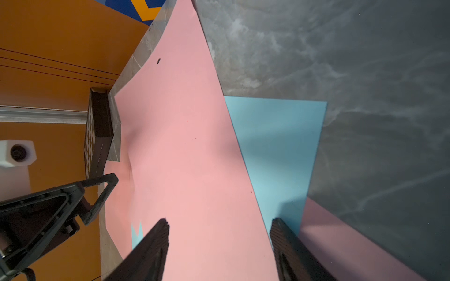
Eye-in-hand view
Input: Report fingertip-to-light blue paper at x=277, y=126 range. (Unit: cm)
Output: Roughly 6.7cm.
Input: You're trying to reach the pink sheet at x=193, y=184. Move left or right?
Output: Looks like left.
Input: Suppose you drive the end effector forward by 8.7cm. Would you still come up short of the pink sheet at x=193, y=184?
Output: Nope.
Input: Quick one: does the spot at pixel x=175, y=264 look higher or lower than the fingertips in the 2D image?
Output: In the 2D image, the spot at pixel x=175, y=264 appears lower than the fingertips.
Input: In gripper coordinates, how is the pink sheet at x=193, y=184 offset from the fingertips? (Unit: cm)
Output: It's 2.9cm to the left, 2.6cm down and 6.2cm forward.
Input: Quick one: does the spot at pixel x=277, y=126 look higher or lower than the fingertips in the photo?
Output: The spot at pixel x=277, y=126 is higher in the photo.
